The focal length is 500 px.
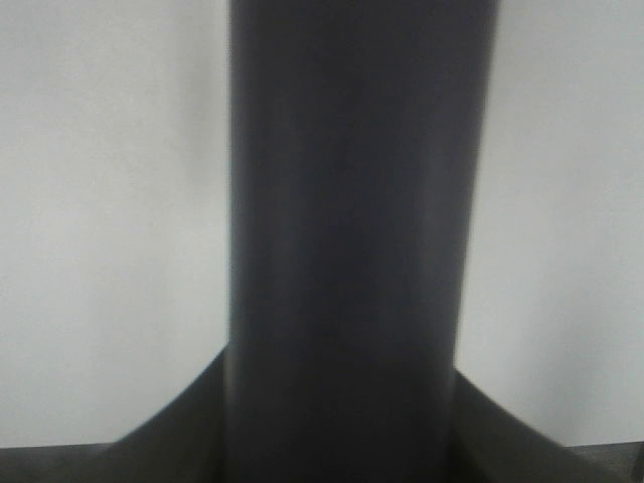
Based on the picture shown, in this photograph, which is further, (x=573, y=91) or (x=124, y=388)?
(x=124, y=388)

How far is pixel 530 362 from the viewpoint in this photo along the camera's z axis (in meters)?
0.275

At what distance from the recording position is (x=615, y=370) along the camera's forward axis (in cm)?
28.8

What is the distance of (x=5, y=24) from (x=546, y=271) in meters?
0.252

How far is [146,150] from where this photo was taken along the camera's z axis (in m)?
0.200

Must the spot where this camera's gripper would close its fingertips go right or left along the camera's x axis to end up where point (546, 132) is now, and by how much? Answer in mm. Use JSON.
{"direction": "right", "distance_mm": 98}

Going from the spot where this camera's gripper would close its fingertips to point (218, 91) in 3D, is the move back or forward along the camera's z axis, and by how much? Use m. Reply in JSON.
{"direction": "forward", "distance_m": 0.074}

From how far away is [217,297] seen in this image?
23.2cm

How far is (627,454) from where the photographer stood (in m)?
0.317

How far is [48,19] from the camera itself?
177 mm

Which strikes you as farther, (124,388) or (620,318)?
(620,318)

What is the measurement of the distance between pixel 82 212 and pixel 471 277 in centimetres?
17.8

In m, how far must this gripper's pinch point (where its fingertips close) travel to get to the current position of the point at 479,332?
0.165

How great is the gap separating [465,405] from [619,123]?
19.4 centimetres

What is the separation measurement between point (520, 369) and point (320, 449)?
0.238 meters

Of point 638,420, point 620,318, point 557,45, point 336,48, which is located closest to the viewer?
point 336,48

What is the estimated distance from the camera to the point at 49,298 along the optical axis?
0.220 meters

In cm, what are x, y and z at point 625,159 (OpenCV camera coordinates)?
(13.8, -3.0, 23.2)

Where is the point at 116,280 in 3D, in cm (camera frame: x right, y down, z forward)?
(-9.0, 2.5, 22.1)

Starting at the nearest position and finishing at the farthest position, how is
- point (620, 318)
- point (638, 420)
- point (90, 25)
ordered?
point (90, 25) → point (620, 318) → point (638, 420)

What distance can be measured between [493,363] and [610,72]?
15.3 centimetres

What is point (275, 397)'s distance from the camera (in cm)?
7.2

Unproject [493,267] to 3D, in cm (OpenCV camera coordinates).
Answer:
(8.3, 2.1, 24.6)

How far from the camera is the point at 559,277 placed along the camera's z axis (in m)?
0.254

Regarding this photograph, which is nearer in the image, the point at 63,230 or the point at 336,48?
the point at 336,48

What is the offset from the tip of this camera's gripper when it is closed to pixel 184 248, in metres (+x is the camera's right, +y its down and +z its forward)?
(-0.060, -0.021, 0.099)

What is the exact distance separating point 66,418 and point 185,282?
0.315 ft
